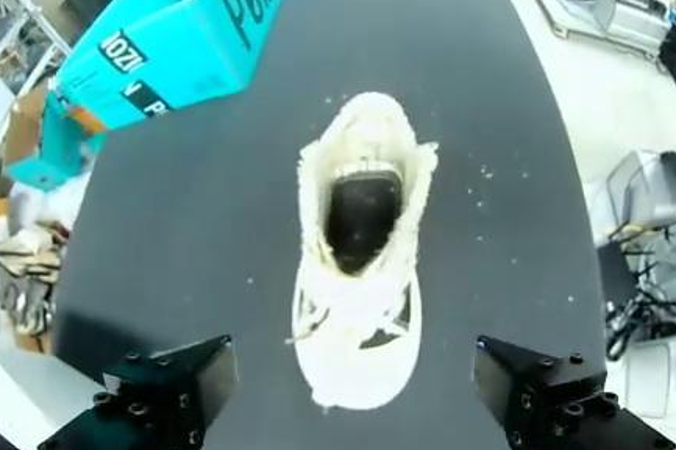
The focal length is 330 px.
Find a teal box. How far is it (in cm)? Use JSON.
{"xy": [175, 42], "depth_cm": 30.4}
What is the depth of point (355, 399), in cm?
20.5
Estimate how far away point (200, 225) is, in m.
0.330
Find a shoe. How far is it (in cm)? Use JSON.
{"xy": [366, 175], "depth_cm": 22.1}
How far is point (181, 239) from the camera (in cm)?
32.8
